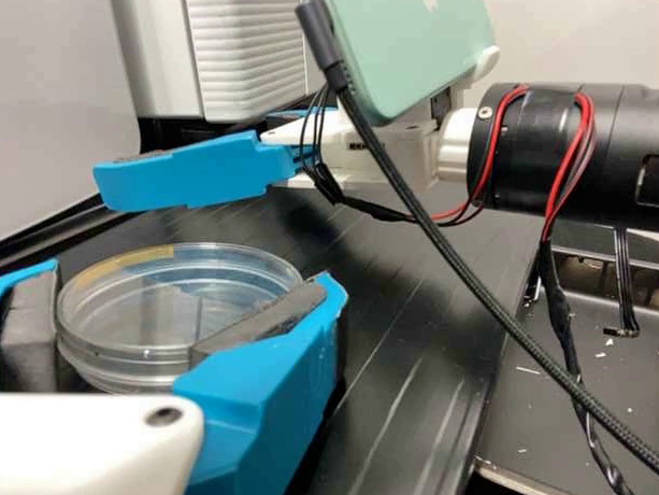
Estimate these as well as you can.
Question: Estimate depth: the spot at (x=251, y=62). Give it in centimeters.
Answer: 41 cm

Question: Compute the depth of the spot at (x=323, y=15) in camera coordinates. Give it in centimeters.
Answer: 14 cm

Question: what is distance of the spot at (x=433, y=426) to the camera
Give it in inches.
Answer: 7 in

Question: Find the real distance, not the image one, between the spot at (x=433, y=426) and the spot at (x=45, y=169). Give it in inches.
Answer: 12 in

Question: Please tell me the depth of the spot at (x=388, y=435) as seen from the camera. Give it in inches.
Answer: 6 in

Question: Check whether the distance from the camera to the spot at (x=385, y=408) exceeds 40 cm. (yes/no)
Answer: no

